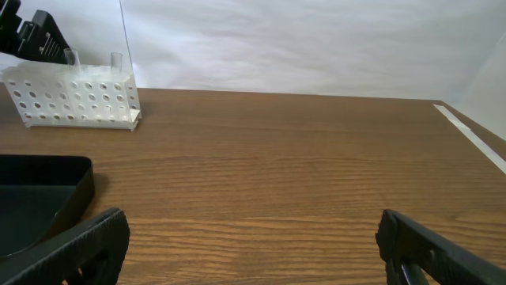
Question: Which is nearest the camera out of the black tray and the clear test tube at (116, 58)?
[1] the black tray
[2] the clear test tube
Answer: 1

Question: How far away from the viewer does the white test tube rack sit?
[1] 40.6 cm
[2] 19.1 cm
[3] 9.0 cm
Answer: 1

